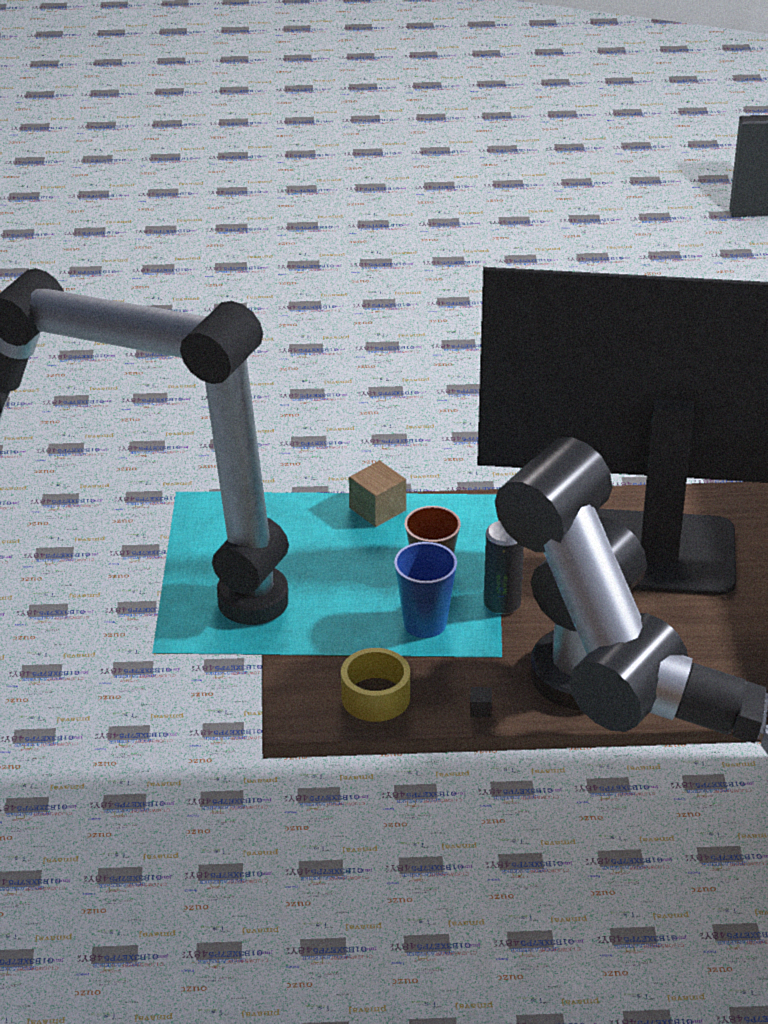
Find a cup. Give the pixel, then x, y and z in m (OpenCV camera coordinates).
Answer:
(425, 587), at (0.056, 0.102, 3.016)

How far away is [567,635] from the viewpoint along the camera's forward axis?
294.4 centimetres

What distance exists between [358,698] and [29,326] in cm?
67.3

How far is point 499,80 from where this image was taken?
5.584 m

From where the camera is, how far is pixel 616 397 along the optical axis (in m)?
3.059

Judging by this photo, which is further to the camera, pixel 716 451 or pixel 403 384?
pixel 403 384

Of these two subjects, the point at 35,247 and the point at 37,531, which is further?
the point at 35,247

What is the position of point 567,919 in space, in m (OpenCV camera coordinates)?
(0.287, 0.637, 3.487)

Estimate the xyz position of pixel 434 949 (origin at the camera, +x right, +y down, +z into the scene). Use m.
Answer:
(0.078, 0.675, 3.442)

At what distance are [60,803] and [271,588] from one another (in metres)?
0.774

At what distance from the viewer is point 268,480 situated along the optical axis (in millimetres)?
4342

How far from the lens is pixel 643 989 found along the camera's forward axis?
11.092 ft

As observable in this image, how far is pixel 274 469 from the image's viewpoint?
14.334ft

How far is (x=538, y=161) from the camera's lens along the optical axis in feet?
17.313

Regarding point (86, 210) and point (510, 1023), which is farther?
point (86, 210)

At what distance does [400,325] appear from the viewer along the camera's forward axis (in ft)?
15.588

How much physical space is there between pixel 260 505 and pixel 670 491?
1.891 feet

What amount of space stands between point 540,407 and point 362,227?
205.0cm
